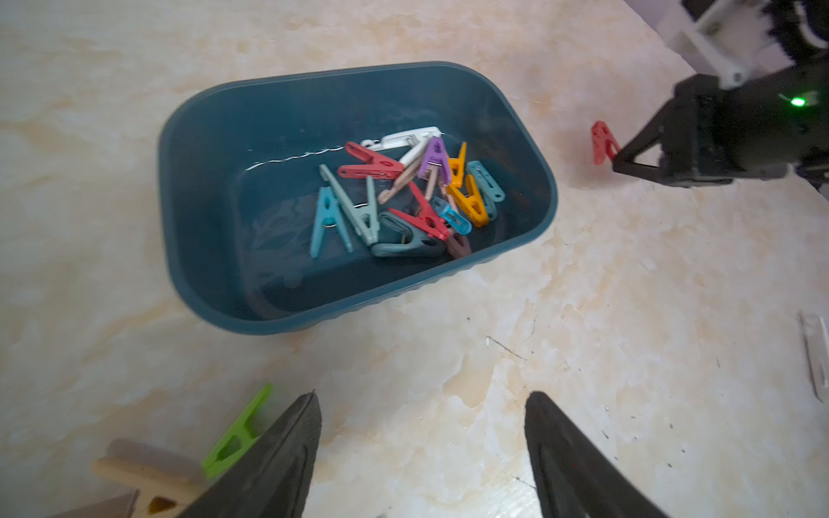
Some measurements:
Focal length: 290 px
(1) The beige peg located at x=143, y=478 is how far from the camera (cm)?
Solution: The camera is 14.9 centimetres from the beige peg located at x=143, y=478.
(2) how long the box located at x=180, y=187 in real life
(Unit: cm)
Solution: Estimated 24.7 centimetres.
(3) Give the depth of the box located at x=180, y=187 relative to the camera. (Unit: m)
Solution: 0.170 metres, roughly.
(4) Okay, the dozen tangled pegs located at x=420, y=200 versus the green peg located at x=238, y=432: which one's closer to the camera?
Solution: The green peg, I think.
